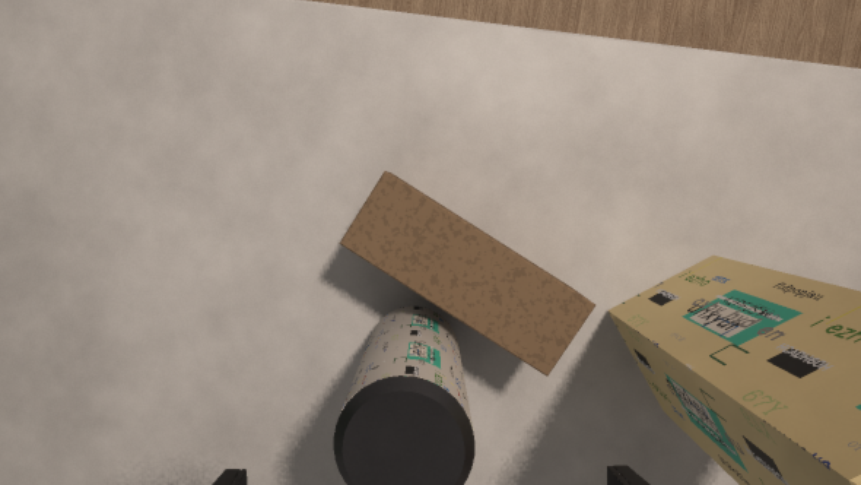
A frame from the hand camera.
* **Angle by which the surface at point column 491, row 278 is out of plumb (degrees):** 90
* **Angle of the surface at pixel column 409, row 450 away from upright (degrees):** 90
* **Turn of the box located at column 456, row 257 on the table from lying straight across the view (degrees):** 33
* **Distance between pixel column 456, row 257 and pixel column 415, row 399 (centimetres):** 9.4
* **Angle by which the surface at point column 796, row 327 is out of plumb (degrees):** 0
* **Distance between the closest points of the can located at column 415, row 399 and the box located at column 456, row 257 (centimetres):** 1.1
